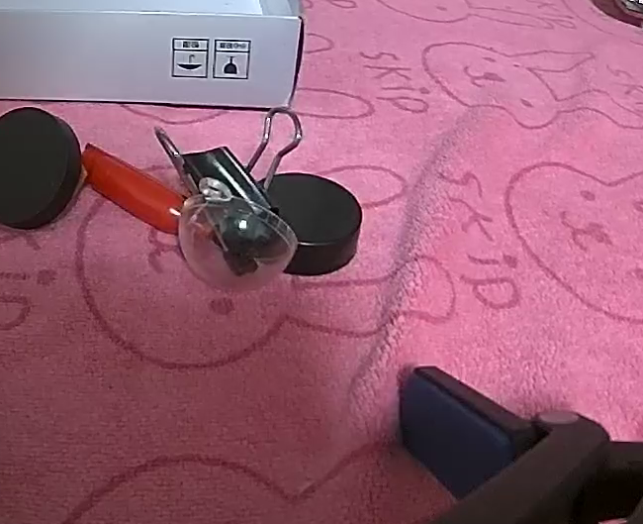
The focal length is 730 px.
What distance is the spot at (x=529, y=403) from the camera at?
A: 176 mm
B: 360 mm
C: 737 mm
A
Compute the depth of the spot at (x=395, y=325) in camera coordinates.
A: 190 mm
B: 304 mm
A
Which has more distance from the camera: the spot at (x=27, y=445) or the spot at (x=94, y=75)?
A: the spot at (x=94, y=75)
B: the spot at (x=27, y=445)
A
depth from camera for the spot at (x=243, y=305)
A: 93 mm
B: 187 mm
B
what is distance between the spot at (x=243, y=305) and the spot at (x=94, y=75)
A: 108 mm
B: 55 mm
A
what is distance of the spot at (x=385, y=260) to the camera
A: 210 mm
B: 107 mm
A
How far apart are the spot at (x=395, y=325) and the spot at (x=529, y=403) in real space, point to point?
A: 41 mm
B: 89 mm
A
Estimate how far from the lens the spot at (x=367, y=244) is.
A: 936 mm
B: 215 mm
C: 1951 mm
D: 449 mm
B
